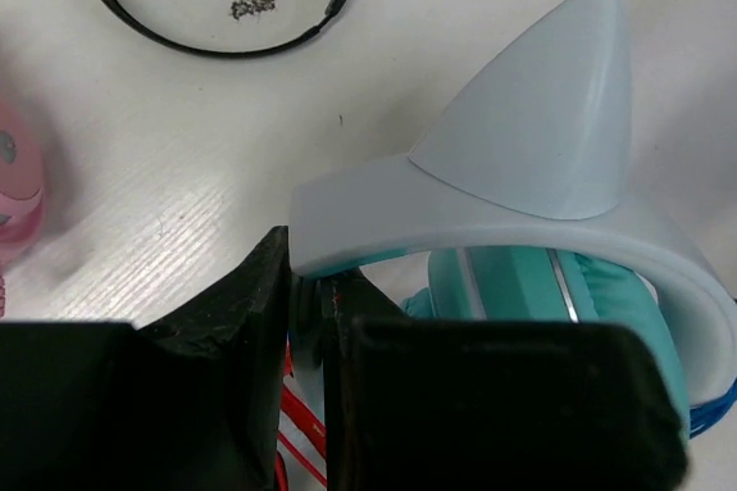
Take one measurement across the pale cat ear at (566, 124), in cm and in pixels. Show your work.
Real span ≈ 4.0 cm
Edges: (496, 58), (625, 178)
Apparent span = √((625 - 496)² + (178 - 58)²) = 176 px
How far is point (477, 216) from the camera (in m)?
0.11
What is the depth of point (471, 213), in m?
0.11
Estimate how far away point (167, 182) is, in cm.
30.0
